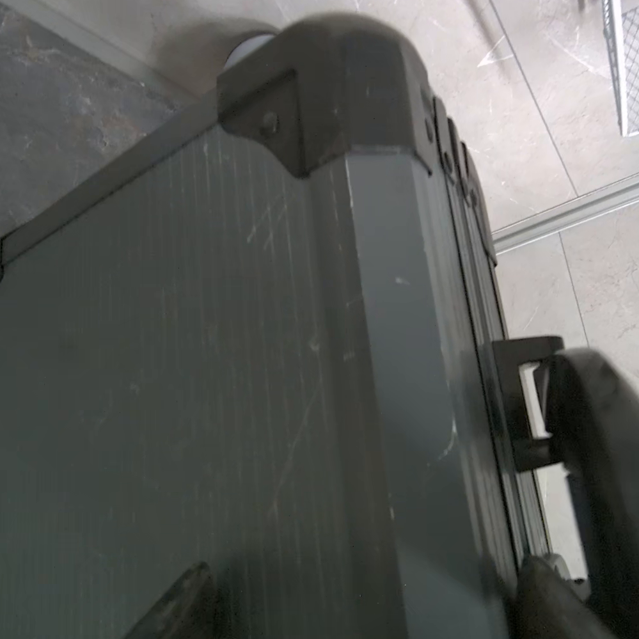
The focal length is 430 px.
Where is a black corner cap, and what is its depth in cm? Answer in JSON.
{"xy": [329, 93], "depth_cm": 9.4}
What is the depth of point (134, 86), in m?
0.306
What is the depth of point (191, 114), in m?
0.117
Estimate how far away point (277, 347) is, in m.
0.093
